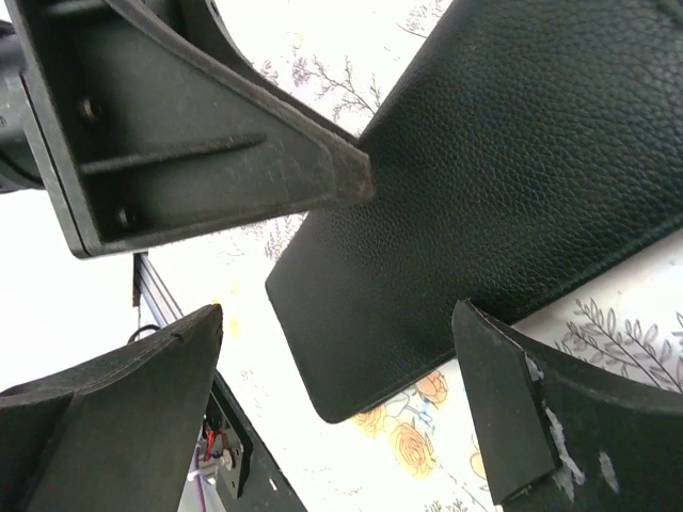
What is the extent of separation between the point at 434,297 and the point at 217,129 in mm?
98

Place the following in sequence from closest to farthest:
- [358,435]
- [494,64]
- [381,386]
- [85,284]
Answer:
1. [494,64]
2. [381,386]
3. [358,435]
4. [85,284]

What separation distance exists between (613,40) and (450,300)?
9.2 cm

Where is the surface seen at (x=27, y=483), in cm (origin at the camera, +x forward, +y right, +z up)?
(6.1, -4.6, -3.3)

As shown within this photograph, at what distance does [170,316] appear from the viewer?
544 mm

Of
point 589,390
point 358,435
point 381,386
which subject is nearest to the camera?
point 589,390

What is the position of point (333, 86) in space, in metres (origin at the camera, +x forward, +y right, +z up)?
(0.237, -0.005, 0.098)

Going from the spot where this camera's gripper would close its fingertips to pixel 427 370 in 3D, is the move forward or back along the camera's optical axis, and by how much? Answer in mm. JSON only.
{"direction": "forward", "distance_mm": 22}

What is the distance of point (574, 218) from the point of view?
120 millimetres

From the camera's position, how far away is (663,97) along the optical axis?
10.3 centimetres

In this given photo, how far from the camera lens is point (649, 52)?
10.5cm

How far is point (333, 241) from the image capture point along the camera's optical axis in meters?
0.207

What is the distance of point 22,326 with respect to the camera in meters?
0.594

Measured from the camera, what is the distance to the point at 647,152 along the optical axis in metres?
0.106

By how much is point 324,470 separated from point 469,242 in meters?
0.196

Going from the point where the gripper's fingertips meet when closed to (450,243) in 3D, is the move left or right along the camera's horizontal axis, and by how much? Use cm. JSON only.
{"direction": "right", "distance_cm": 4.1}

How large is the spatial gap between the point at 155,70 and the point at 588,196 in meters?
0.124

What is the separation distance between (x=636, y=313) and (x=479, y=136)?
0.074 m

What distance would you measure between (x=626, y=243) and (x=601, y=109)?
37 mm

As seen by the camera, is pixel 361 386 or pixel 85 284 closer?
pixel 361 386

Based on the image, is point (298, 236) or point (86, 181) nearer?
point (86, 181)

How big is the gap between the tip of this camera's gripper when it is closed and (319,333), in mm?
81

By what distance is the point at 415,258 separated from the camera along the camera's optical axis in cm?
16.7

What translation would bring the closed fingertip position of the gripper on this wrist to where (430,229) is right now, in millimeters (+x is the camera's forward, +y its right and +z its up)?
(11, 35, 31)

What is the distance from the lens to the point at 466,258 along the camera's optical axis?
0.488ft

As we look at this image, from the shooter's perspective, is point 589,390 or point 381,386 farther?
point 381,386

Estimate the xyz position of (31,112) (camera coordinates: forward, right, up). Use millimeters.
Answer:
(102, -76, 36)
